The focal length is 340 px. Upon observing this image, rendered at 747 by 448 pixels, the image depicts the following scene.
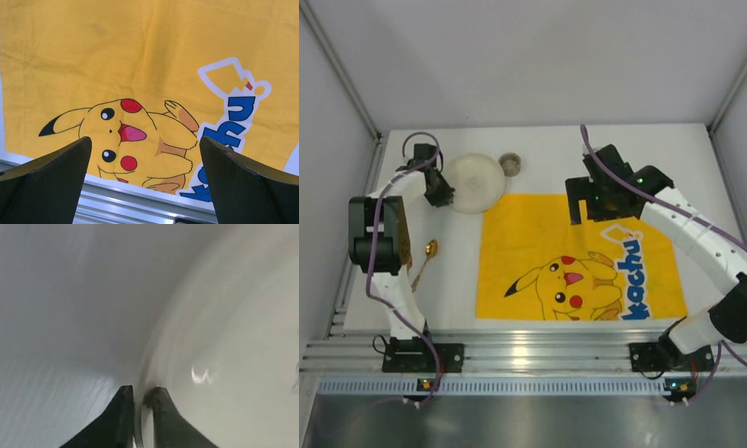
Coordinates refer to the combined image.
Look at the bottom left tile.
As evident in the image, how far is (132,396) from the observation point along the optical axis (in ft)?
0.456

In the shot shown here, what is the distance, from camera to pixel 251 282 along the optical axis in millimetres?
139

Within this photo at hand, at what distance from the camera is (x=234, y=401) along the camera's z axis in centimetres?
16.2

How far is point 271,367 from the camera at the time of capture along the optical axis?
157 mm

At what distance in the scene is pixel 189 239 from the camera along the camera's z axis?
0.464ft

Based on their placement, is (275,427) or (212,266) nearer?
(212,266)

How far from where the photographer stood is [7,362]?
14.0 cm

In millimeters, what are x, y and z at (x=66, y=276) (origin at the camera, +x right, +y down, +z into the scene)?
(-33, -24, 134)

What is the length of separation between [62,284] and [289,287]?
0.093m

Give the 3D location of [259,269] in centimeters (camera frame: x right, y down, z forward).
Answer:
(4.4, -2.7, 13.8)

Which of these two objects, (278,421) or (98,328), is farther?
(278,421)

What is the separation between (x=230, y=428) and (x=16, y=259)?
12.6 centimetres

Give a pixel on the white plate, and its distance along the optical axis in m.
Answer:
[274,345], 0.151 m

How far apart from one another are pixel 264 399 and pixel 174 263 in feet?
0.261

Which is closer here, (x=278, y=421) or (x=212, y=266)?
(x=212, y=266)

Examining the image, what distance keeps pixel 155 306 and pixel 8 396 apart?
7.6 cm

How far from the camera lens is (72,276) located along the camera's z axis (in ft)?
0.441

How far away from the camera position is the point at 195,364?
150mm
